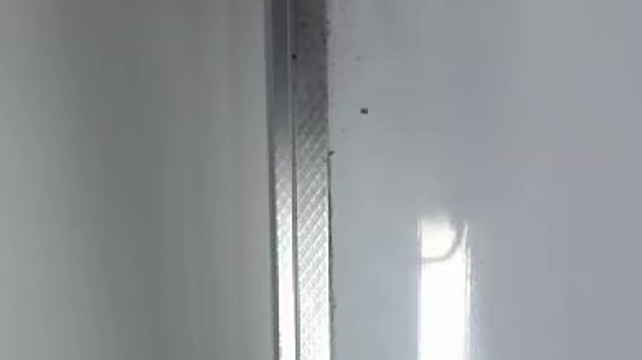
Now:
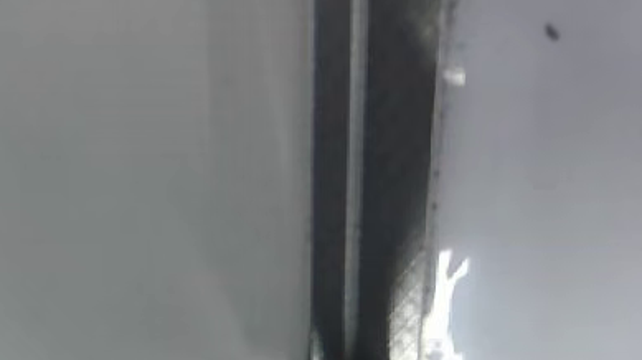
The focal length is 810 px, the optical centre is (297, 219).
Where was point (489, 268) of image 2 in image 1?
out of view
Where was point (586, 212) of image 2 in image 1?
out of view
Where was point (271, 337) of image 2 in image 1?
out of view
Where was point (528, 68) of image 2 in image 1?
out of view
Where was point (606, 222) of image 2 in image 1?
out of view
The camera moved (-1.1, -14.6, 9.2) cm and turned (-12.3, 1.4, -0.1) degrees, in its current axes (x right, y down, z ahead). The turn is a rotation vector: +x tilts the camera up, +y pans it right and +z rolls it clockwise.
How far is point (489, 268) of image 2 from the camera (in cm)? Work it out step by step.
In image 1: out of view, so can't triangulate
Depth ≈ 12.8 cm
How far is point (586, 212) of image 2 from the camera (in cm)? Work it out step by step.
In image 1: out of view, so can't triangulate
Depth ≈ 12.3 cm
